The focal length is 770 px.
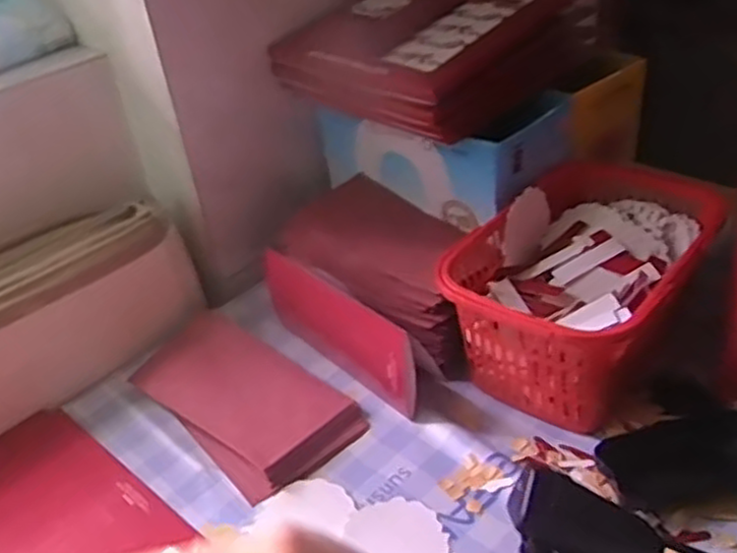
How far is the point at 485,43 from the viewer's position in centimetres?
63.0

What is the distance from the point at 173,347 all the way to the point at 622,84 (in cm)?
46.1

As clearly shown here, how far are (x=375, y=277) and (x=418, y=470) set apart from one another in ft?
0.52

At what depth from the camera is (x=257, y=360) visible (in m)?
0.64

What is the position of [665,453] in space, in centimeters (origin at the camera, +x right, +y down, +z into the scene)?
(20.6, 12.3, 52.8)

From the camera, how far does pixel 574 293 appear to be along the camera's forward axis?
574mm

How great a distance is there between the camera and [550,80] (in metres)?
0.70

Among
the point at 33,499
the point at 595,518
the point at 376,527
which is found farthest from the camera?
the point at 33,499

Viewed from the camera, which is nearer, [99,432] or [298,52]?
[99,432]

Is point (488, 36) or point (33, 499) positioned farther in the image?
point (488, 36)

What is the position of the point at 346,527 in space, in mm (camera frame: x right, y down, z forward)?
(-15, 165, 506)

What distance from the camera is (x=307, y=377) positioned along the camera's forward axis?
0.62m

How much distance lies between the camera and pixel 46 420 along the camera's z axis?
2.061 feet

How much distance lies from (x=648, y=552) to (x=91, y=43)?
613 millimetres

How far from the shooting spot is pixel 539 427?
0.56 metres

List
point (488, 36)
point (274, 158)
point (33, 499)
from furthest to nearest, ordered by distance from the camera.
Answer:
point (274, 158), point (488, 36), point (33, 499)

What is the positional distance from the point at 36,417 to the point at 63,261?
129 millimetres

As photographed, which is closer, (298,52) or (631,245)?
(631,245)

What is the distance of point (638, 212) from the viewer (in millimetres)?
622

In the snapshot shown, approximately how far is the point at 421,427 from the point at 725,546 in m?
0.21

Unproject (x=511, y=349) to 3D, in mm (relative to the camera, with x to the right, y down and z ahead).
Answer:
(101, 51, 536)

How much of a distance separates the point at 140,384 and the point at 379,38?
0.35 m

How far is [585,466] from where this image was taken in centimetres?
52.5
